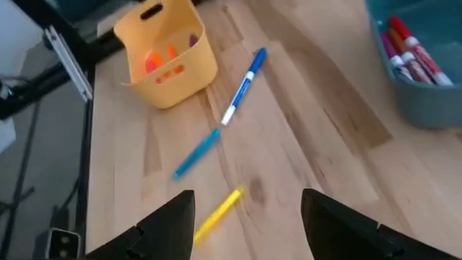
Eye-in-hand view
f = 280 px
> To move the red marker at column 422, row 55 toward the middle of the image, do I slide it right or left?
left
> If the camera swivels sideways, in which direction, left or right, does the red marker at column 422, row 55 get centred before it is lost?
right
> If the blue marker at column 260, row 56 were removed, would the number of items to the left of the gripper, from the camera's view, go down?
no
> If this photo were printed on thin paper and viewed from the printed side, on which side would the teal bin at column 436, row 107 be: right or left?
right
